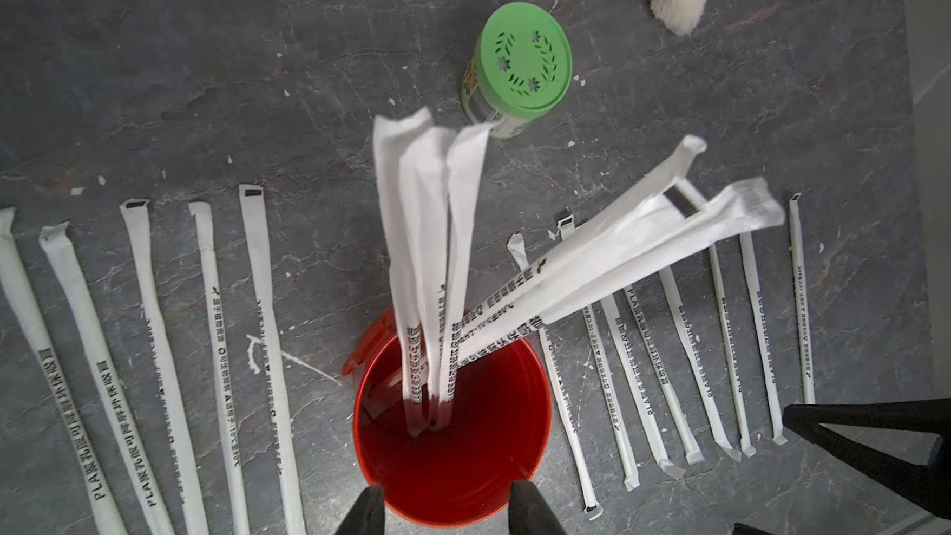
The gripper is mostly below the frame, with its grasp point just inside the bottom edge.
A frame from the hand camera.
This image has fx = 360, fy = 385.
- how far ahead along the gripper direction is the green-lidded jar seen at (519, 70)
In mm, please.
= 221
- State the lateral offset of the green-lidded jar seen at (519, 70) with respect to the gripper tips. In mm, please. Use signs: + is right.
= +48
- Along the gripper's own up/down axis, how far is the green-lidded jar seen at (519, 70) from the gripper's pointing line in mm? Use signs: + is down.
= -108
